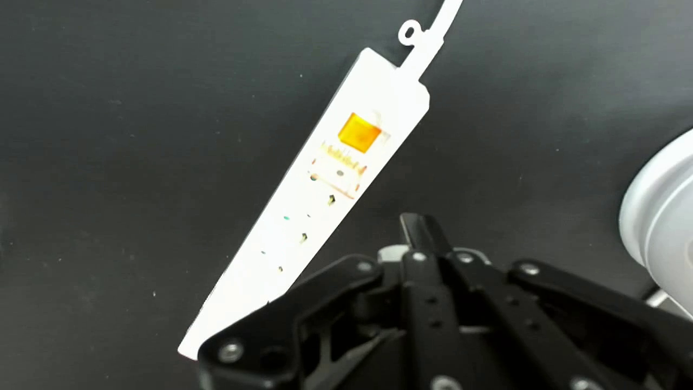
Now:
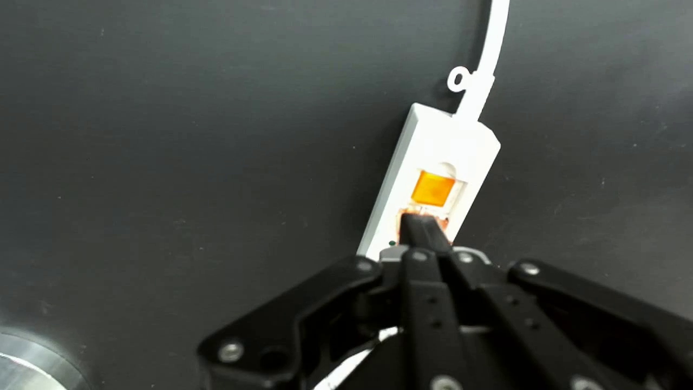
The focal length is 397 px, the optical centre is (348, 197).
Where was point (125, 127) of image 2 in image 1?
out of view
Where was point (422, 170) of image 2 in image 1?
[353, 112]
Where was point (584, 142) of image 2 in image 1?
[514, 134]
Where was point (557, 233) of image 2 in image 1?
[469, 215]
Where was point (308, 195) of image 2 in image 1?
[247, 113]
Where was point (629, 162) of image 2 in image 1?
[548, 164]
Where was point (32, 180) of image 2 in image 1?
out of view
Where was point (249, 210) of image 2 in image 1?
[188, 111]
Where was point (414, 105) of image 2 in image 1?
[366, 49]
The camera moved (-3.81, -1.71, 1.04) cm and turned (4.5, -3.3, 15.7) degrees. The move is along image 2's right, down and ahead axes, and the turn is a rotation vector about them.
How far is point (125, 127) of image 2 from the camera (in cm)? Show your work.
Match in image 1: out of view, so can't triangulate
Depth by eye: about 26.3 cm
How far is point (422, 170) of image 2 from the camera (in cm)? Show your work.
Match in image 1: (353, 112)
Lens distortion: small
Corrected for the turn = (353, 112) rotated by (-4.5, 3.3, -15.7) degrees = (357, 142)
Parallax in x = 357 - 422 = -65 px
Pixels from centre = 357 - 348 = 9 px
Depth = (focal length * move right - pixels from centre * move ahead) / parallax = (397 * (-3.81) - 9 * 1.04) / (-65) = (-1512.57 - 9.36) / (-65) = -1521.93 / (-65) = 23.4 cm
